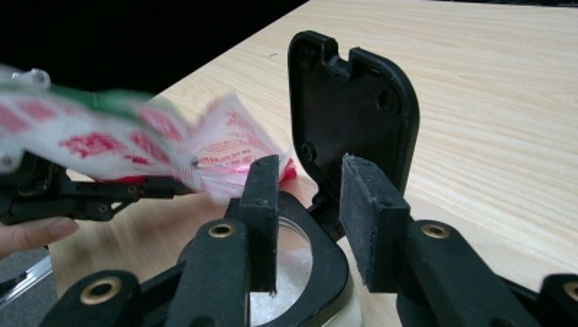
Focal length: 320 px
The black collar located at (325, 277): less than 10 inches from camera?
Yep
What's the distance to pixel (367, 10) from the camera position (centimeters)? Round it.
Depth: 52 centimeters.
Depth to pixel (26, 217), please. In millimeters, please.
Approximately 196 millimeters.
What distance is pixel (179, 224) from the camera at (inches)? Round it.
Roughly 12 inches.
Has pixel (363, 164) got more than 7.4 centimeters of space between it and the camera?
Yep
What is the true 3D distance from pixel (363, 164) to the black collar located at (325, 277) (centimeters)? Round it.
Roughly 6 centimeters in a straight line.
